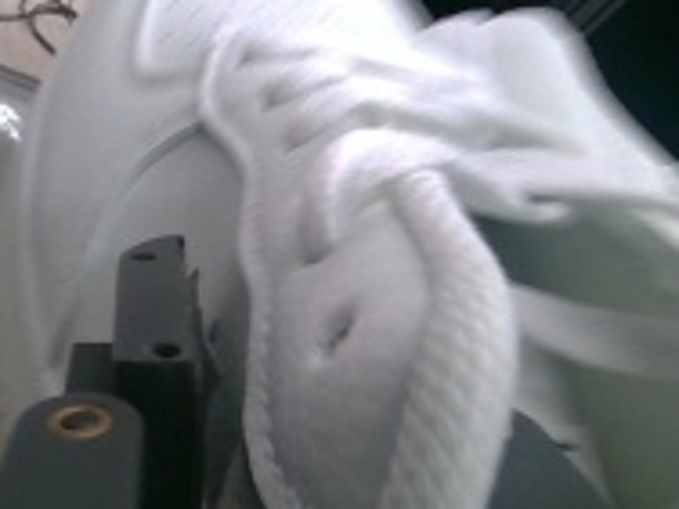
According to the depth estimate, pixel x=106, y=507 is 6 cm from the camera.
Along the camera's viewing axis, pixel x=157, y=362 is 8 cm out.
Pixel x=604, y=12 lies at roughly 129 cm from the camera.
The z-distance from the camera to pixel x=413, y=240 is 8 cm.
